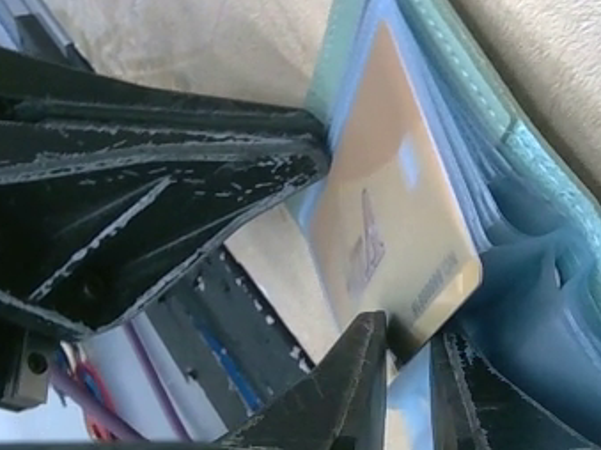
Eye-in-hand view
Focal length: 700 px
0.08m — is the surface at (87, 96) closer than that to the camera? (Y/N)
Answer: N.
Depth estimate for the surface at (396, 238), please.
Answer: Its depth is about 0.141m.
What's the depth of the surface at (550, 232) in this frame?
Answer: Around 0.109m.
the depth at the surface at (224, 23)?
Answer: It's about 0.220m away.
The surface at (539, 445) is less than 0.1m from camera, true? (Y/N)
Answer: Y.
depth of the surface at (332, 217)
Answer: It's 0.178m away.
